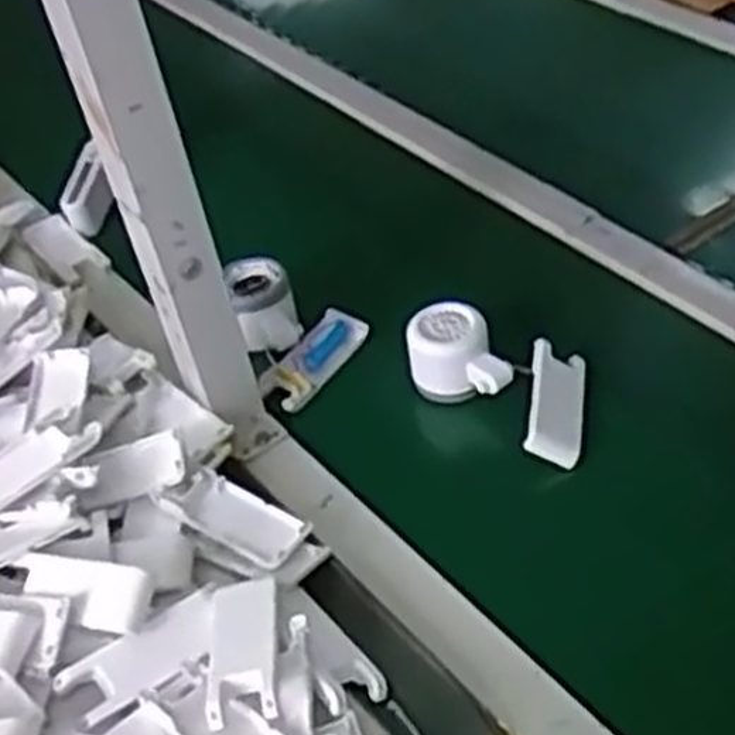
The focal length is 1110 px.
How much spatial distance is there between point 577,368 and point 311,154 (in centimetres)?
44.1

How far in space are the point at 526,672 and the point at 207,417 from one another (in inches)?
11.46

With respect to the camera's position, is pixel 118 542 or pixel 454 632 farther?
pixel 118 542

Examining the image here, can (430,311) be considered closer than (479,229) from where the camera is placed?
Yes

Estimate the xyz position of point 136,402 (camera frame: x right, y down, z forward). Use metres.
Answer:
(-0.162, 0.025, 0.798)

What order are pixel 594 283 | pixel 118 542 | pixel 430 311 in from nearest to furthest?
pixel 118 542
pixel 430 311
pixel 594 283

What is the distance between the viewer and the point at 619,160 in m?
1.13

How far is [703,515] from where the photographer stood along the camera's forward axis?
31.14 inches

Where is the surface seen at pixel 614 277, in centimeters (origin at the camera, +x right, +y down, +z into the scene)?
(20.7, -7.5, 91.5)

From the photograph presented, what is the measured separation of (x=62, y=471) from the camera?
0.72 meters

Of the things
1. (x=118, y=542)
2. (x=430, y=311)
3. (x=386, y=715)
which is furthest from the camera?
(x=430, y=311)

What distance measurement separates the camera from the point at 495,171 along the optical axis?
41.21 inches

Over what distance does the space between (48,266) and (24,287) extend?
8.9cm

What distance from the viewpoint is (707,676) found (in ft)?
2.54

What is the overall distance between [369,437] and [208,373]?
0.13m

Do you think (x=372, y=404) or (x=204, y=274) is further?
(x=372, y=404)

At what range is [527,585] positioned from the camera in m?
0.81

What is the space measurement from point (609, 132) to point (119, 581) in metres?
0.73

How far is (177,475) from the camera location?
2.391 ft

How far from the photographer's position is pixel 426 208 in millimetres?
1036

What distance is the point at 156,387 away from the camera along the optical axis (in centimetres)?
82.0

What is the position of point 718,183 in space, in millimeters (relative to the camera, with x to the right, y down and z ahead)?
(354, -186, 1095)

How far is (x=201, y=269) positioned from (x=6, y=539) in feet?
0.67
